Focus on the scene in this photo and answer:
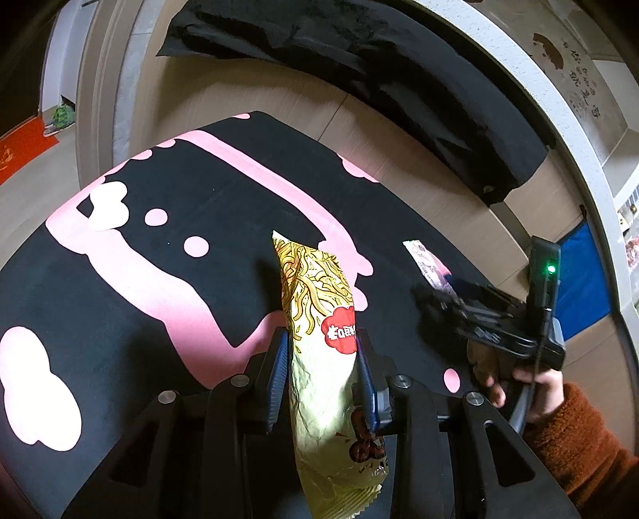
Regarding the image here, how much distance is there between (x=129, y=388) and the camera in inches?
3.64

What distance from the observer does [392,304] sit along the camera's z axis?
22.6 cm

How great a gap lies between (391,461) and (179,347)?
6.62 inches

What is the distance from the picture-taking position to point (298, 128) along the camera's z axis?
0.35 metres

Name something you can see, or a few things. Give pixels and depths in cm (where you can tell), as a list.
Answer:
- blue towel (579, 288)
- red floor mat (20, 148)
- black cloth (360, 52)
- wrapper (425, 262): 30.0 cm
- orange sleeve (579, 447)
- yellow noodle snack packet (320, 304): 11.0 cm

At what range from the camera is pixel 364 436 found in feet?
0.25

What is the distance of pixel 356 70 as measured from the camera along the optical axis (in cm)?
24.3

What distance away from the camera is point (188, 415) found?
0.06m

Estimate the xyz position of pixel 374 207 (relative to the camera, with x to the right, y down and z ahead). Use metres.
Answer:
(0.071, -0.082, 0.311)

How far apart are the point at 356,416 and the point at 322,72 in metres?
0.38

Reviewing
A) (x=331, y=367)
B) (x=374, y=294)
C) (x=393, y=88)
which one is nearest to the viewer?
(x=331, y=367)

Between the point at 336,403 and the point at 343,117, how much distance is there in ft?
1.21

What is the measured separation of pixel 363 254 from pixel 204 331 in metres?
0.17

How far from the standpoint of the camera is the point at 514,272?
0.37 m

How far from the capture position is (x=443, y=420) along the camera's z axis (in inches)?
2.36

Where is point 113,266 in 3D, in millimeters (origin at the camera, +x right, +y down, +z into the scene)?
(-138, -2, 121)

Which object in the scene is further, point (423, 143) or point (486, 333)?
point (423, 143)

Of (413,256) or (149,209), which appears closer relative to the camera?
(149,209)
